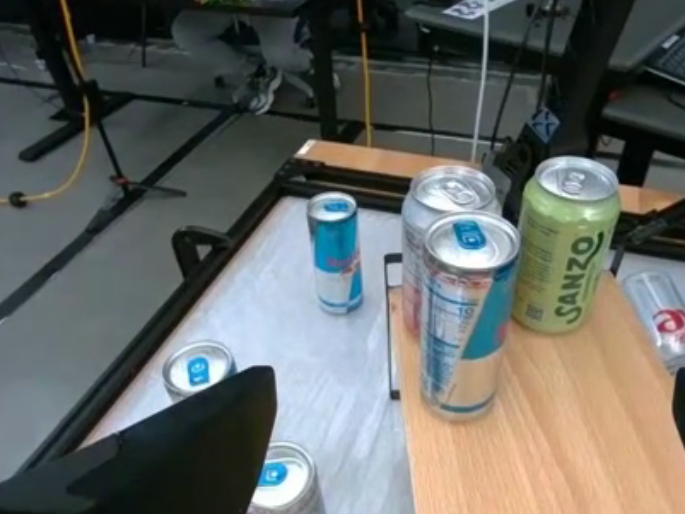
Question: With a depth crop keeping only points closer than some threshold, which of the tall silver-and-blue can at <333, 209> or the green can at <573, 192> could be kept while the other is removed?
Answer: the green can

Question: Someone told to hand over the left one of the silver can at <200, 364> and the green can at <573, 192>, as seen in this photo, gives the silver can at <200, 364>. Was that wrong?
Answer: no

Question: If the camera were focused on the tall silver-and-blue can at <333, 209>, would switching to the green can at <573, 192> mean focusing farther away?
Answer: no

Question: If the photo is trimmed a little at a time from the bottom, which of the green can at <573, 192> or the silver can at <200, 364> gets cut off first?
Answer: the silver can

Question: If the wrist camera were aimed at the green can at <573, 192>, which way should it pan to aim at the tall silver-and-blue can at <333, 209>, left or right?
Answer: left

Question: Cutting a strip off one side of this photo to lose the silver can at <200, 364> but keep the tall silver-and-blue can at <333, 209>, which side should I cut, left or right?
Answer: left

